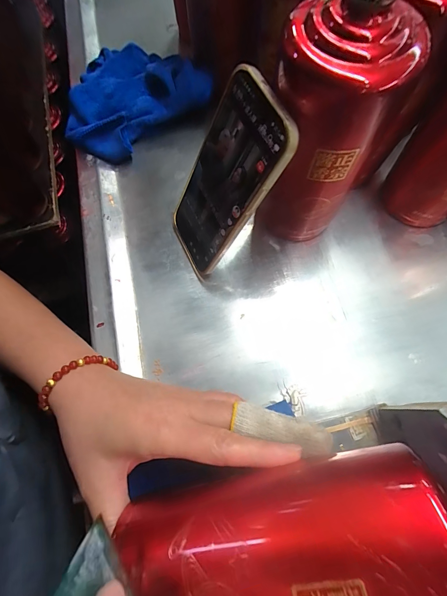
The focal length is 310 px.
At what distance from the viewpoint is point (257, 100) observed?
0.636 ft

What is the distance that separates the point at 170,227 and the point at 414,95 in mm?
236

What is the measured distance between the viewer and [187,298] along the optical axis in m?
0.303

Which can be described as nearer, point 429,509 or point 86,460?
point 429,509

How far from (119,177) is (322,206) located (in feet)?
0.750

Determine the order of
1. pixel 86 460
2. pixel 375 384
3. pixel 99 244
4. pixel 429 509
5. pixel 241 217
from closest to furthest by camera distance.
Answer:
pixel 429 509
pixel 86 460
pixel 241 217
pixel 375 384
pixel 99 244

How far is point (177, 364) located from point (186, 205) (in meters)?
0.152

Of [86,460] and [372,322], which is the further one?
[372,322]

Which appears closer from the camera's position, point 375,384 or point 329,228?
point 375,384

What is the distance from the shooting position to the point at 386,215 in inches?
12.83

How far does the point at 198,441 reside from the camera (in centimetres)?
18.1

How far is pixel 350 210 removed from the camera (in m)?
0.332

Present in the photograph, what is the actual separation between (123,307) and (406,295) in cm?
27.2

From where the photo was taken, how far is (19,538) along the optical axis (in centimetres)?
18.9

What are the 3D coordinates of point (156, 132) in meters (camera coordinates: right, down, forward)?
(-0.076, -0.190, 0.354)

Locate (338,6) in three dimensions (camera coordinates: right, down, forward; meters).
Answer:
(0.060, -0.153, 0.162)

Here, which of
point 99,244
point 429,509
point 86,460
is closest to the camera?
point 429,509

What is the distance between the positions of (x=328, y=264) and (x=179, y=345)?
0.168m

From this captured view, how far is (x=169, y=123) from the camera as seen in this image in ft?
1.148

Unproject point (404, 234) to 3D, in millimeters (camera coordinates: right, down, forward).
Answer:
(186, -65, 317)

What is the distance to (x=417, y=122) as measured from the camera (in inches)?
10.09

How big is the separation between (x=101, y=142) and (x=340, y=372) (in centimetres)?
34.3

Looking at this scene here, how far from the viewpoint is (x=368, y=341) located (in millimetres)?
285
